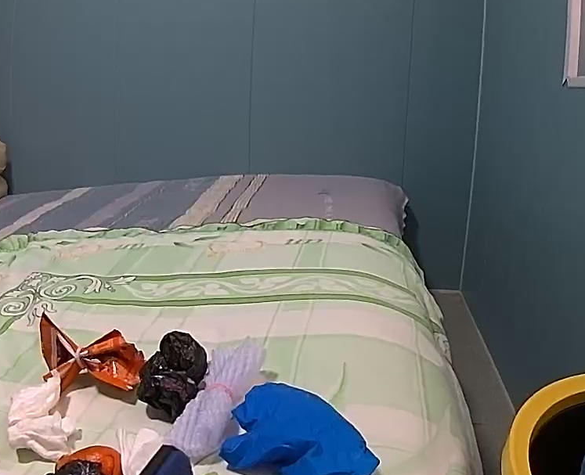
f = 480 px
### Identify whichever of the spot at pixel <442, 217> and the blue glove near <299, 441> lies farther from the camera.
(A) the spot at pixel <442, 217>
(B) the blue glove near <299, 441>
A

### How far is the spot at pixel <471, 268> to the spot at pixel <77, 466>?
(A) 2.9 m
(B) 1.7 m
B

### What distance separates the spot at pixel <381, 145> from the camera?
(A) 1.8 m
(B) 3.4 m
A

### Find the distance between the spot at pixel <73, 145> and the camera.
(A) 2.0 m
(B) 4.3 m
A

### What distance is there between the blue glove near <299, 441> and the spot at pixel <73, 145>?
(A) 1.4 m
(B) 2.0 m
B

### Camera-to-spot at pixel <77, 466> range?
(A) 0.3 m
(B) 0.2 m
A

